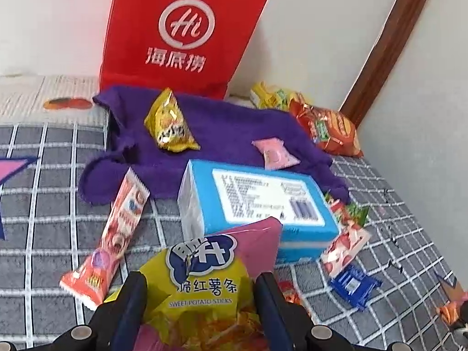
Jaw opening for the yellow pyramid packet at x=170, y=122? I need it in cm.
roughly 5.0cm
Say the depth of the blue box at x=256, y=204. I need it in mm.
roughly 253mm
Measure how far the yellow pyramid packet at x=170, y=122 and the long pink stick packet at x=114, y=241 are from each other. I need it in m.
roughly 0.189m
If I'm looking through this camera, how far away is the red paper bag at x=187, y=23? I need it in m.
roughly 0.354m
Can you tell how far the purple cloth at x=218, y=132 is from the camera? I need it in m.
roughly 0.437m
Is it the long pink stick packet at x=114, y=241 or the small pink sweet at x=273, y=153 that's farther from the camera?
the small pink sweet
